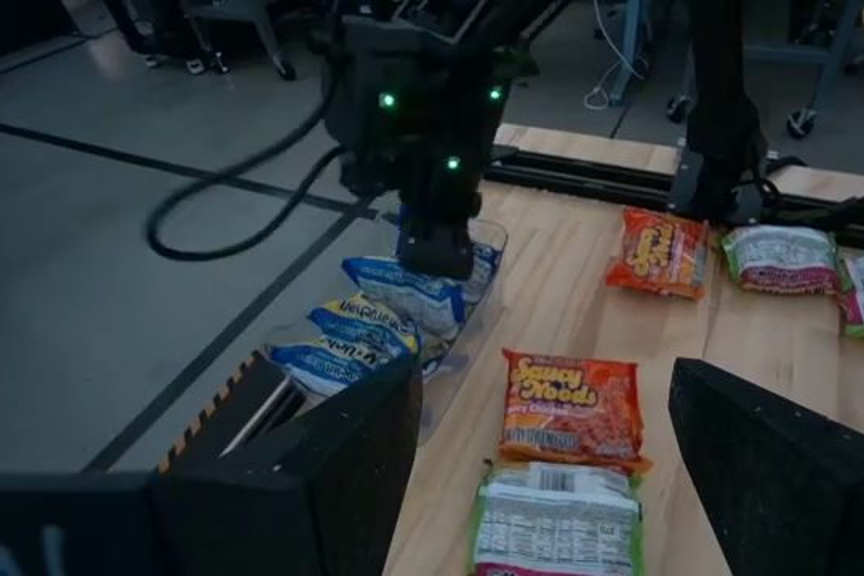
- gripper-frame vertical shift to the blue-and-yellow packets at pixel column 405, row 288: Down 11.7 centimeters
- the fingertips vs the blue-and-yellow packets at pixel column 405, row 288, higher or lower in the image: Lower
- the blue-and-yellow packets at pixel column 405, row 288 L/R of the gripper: Left
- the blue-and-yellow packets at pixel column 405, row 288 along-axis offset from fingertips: 38.9 centimeters
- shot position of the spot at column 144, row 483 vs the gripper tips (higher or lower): Lower
